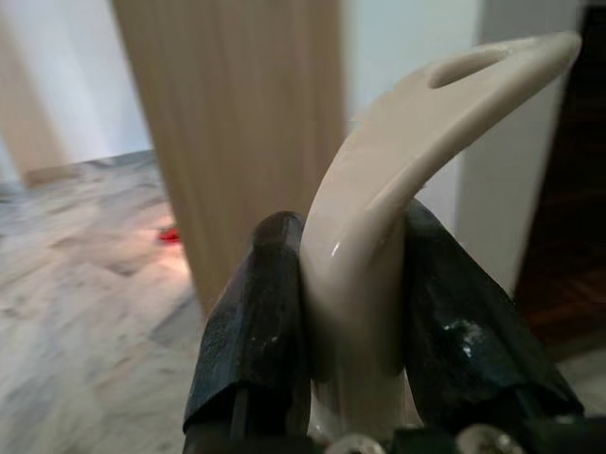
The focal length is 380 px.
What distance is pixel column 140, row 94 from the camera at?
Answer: approximately 81.3 cm
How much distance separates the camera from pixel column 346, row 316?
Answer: approximately 6.4 cm
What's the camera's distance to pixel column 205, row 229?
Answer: approximately 96.3 cm
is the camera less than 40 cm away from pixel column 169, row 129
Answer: nope
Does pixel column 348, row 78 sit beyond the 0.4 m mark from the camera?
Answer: yep
